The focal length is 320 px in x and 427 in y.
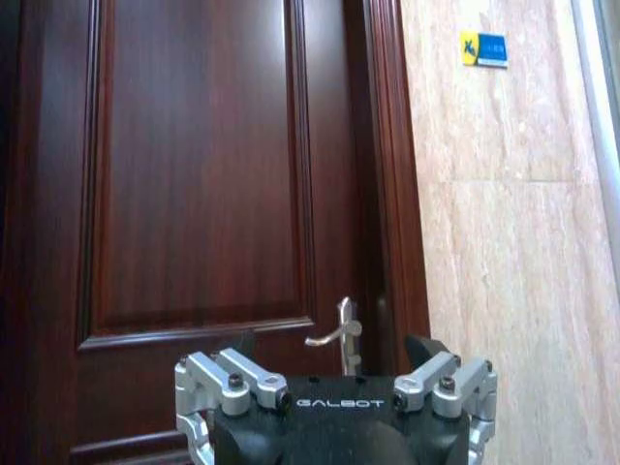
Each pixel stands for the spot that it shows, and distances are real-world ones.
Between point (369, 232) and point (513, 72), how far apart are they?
44.7 centimetres

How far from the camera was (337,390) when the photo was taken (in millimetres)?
133

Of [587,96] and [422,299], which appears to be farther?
[587,96]

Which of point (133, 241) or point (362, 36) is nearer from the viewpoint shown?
point (133, 241)

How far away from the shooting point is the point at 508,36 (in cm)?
73.8

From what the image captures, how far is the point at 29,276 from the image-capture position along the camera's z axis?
553 millimetres

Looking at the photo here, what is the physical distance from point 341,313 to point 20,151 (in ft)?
2.14

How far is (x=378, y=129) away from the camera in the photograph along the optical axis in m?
0.64

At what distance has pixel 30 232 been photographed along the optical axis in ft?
1.84

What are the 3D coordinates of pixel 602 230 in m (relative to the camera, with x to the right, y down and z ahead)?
(0.649, -0.008, 0.716)

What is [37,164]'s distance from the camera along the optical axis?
58.0 cm

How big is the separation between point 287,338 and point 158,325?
0.803 ft

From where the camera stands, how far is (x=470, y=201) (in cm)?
65.6

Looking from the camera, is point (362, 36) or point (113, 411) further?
point (362, 36)

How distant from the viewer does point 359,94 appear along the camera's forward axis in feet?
2.31

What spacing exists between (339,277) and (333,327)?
8.0 centimetres

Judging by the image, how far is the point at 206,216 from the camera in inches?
25.03

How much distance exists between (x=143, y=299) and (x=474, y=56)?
0.80 m

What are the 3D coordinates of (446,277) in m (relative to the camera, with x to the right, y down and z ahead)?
(0.255, 0.063, 0.621)

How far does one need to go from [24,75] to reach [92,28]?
5.45 inches

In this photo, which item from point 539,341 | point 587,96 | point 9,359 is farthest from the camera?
point 587,96

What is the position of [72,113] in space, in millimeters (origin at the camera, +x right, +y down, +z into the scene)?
(-477, -177, 605)

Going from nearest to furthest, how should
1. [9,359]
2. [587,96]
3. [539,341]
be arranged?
[9,359], [539,341], [587,96]
